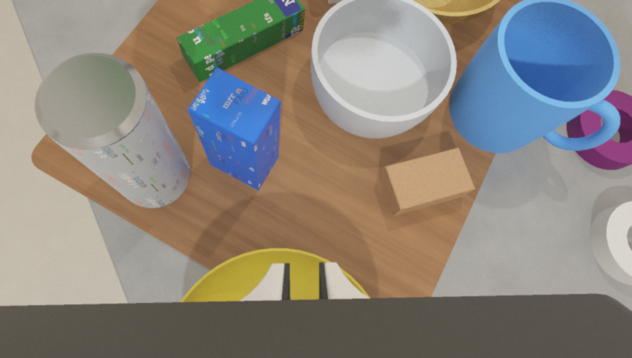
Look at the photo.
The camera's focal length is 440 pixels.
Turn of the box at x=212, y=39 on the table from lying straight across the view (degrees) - 33 degrees
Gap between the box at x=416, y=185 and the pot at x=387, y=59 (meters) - 0.025m
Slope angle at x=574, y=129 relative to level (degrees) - 90 degrees
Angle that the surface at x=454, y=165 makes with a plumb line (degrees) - 90 degrees
